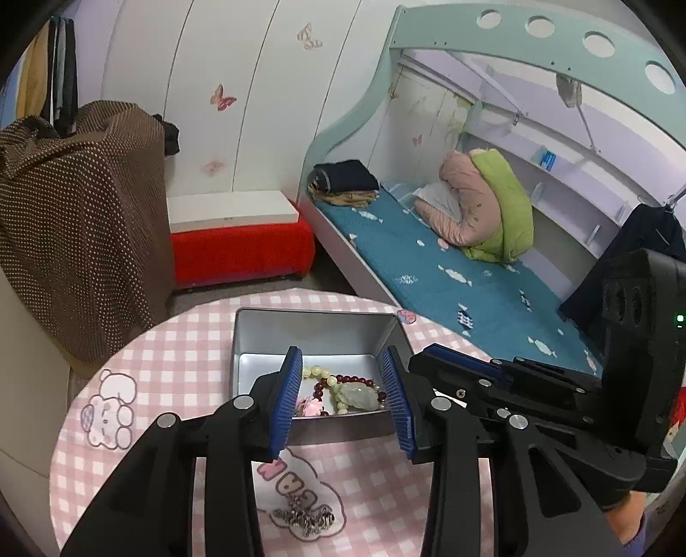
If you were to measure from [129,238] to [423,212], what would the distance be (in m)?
1.401

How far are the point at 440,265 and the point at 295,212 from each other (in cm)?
71.0

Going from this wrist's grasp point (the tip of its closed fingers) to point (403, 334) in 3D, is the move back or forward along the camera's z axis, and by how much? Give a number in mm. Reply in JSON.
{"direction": "forward", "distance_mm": 100}

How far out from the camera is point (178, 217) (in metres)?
0.956

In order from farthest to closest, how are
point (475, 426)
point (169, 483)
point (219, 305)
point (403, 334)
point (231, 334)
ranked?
point (219, 305) → point (231, 334) → point (403, 334) → point (475, 426) → point (169, 483)

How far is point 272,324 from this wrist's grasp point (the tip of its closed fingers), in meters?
0.109

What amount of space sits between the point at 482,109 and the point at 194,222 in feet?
6.862

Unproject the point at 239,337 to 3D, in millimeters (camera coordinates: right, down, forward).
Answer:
(-90, 44, 212)

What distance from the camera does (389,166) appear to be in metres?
1.624

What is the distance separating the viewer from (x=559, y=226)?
1230 millimetres

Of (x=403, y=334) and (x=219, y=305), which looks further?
(x=219, y=305)

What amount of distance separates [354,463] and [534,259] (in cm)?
179.1

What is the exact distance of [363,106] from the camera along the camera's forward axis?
1.238 meters

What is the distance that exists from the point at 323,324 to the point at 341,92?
1.407 m

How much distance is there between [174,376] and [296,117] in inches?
53.26

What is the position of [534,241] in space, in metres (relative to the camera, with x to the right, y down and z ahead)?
(1.253, -0.301, 1.412)

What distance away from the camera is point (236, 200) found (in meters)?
1.187

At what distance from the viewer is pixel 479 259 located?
1.292 metres

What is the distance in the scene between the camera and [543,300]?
46.33 inches

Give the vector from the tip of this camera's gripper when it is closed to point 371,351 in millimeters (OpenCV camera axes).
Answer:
(30, 34, 147)

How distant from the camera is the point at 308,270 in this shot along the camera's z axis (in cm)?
142.9

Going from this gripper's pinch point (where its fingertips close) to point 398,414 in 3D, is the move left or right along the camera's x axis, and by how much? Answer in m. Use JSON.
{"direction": "right", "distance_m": 0.019}

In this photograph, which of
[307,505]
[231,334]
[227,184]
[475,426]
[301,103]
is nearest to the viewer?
[475,426]

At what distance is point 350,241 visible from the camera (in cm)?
109.9

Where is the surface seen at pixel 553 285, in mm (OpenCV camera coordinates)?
(1340, -12, 1318)

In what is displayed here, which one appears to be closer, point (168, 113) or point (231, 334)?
point (231, 334)

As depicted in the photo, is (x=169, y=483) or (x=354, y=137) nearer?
(x=169, y=483)
